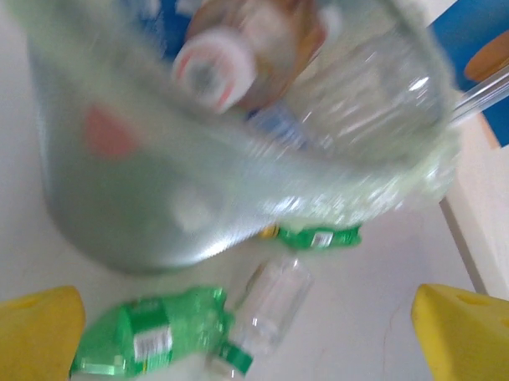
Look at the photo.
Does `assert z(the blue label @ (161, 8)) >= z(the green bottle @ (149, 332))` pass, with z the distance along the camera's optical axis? no
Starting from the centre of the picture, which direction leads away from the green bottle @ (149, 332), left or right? right
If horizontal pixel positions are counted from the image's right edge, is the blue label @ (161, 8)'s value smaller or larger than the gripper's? larger
